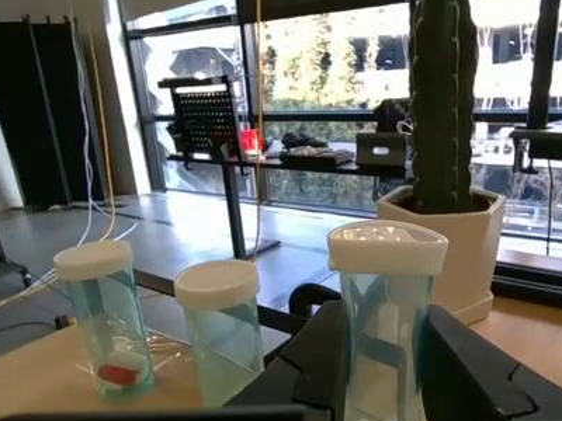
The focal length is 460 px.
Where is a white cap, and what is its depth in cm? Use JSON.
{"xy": [378, 246], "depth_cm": 9.0}
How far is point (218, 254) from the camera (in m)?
3.115
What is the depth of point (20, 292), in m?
2.693
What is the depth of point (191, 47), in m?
3.922
